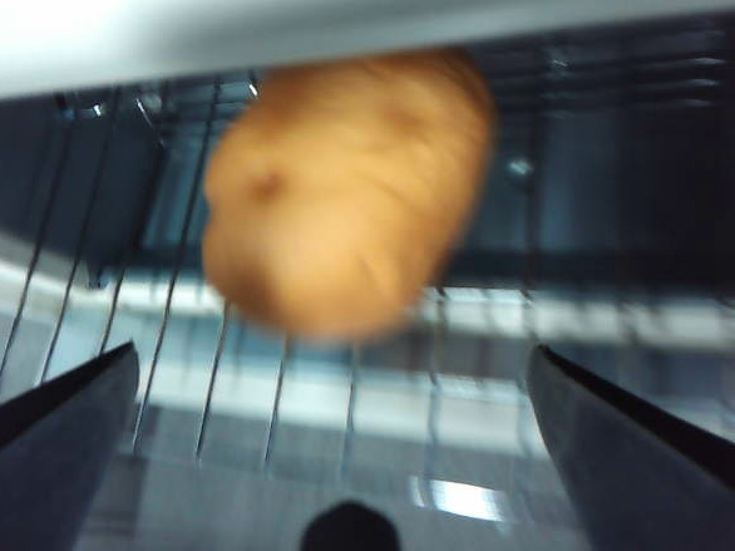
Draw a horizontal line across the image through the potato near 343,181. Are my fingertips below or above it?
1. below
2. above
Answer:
1. below
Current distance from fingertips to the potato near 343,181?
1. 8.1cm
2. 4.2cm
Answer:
2. 4.2cm
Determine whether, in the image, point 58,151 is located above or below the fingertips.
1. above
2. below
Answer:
1. above
